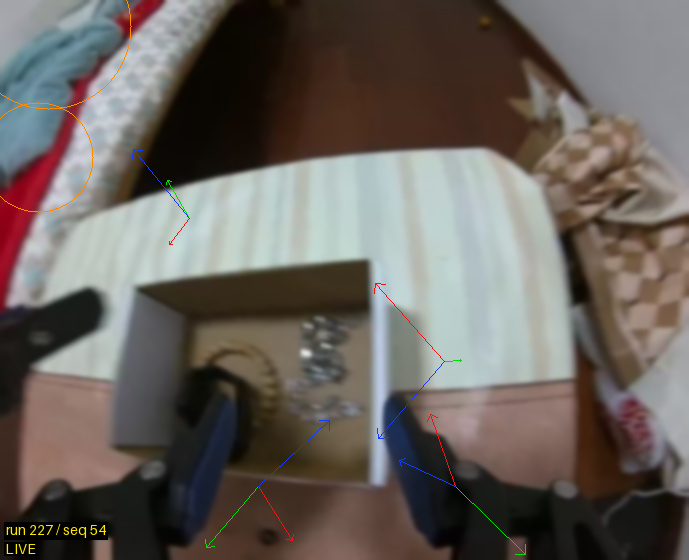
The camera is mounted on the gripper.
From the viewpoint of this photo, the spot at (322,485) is 207 millimeters away.
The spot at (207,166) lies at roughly 1023 millimeters from the camera.
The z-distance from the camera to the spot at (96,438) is 251 millimeters.
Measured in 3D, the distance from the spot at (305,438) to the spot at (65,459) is 286 millimeters.
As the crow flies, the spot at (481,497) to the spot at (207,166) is 1147 millimeters.
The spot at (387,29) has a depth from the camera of 1192 millimeters.
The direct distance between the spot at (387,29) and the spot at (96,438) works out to 1603 millimeters.
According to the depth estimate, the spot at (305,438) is 222 millimeters from the camera.
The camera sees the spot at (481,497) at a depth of 63 millimeters.
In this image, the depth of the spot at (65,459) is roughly 247 millimeters.
